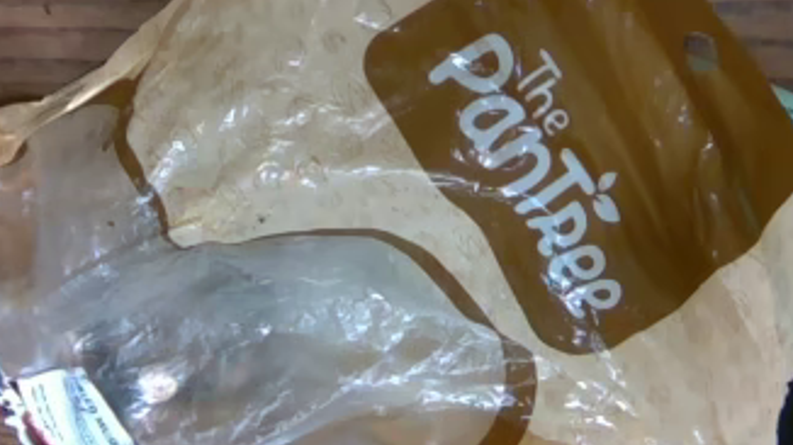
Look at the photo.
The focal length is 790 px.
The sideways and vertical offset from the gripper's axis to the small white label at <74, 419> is 8 cm left and 7 cm down.
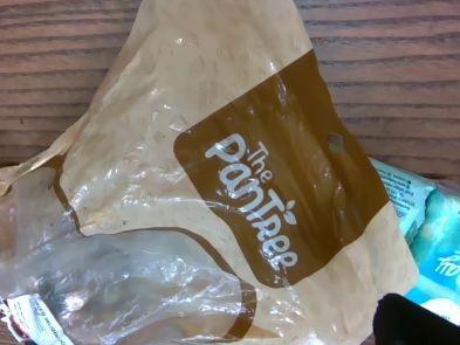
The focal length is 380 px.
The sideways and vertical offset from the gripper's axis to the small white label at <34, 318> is 8 cm left and 7 cm down.
